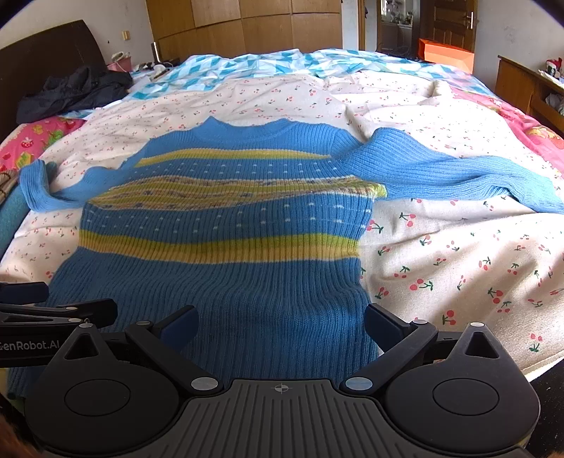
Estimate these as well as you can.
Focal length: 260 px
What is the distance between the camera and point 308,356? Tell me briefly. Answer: It's roughly 0.157 m from the lens.
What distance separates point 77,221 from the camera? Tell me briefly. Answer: Around 0.280 m.
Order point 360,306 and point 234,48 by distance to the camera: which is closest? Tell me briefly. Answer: Point 360,306 is closer to the camera.
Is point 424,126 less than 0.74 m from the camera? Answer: yes
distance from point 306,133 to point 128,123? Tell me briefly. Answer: Close to 0.460 m.
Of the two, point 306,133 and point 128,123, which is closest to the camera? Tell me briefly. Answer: That's point 306,133.
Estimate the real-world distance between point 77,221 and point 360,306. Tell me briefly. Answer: Somewhere around 0.359 m.
